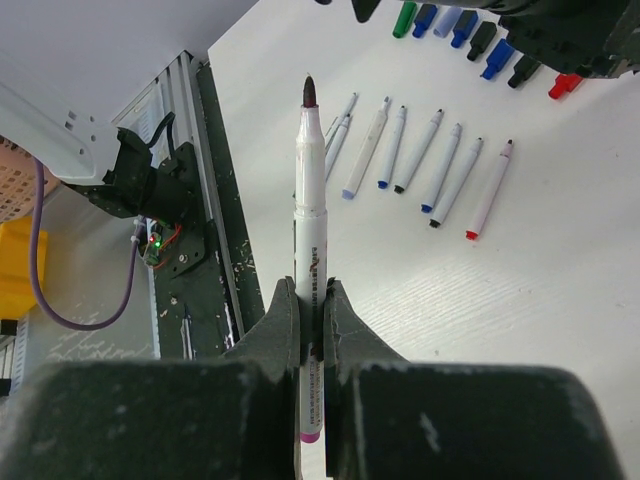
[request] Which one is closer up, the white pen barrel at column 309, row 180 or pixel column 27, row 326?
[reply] white pen barrel at column 309, row 180
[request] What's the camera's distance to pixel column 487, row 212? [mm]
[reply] 306
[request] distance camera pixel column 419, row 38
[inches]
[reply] 15.5
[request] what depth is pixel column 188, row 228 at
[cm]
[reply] 49.7
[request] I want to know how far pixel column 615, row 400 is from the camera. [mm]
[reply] 235
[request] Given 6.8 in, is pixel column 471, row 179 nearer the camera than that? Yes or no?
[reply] No
